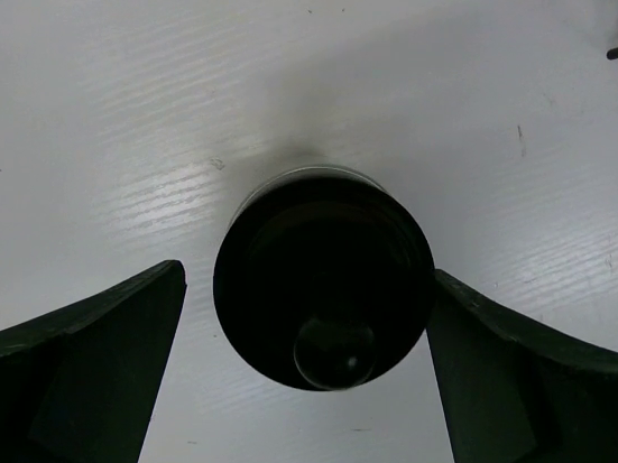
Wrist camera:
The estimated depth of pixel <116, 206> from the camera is twenty-two centimetres.
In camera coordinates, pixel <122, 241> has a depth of twenty-two centimetres.
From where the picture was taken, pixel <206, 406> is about twenty-five centimetres away.
